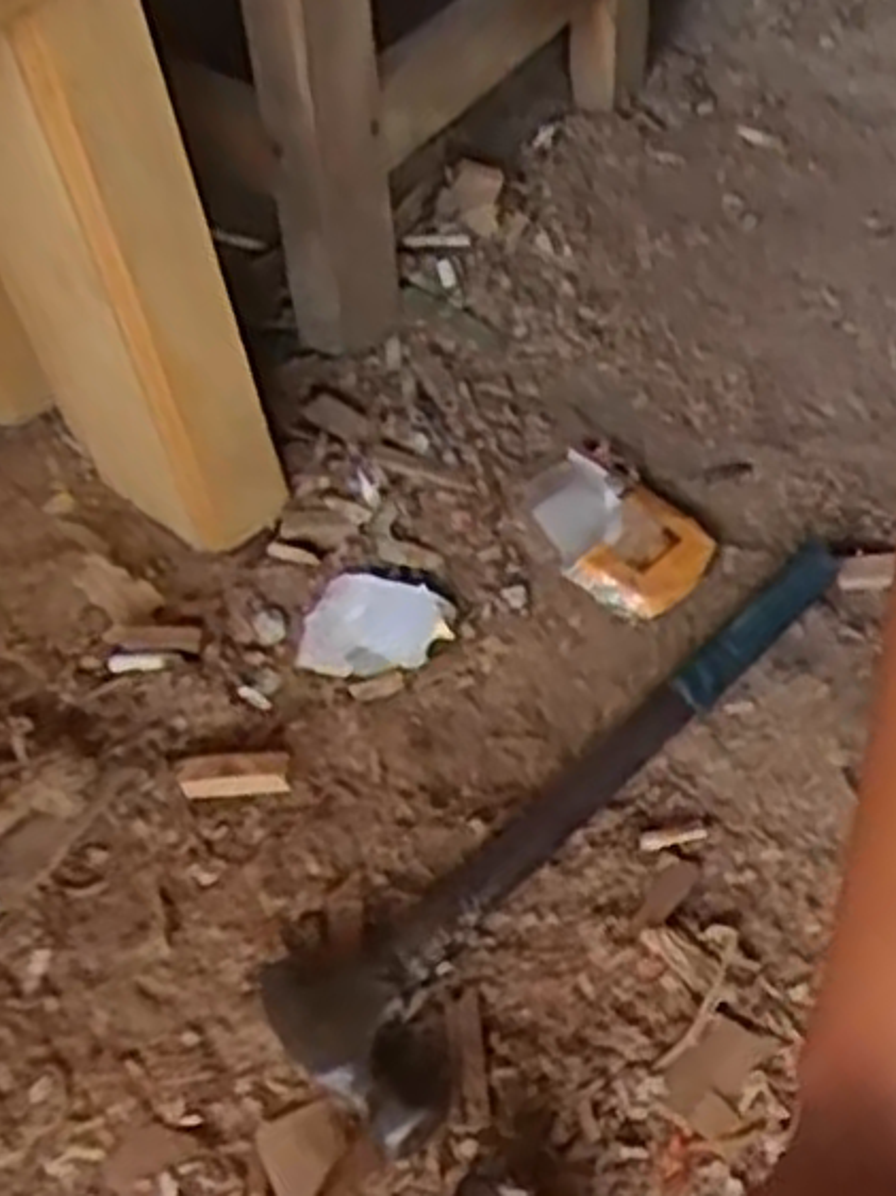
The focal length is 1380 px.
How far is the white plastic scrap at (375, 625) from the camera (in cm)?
67.4
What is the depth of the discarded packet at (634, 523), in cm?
71.8
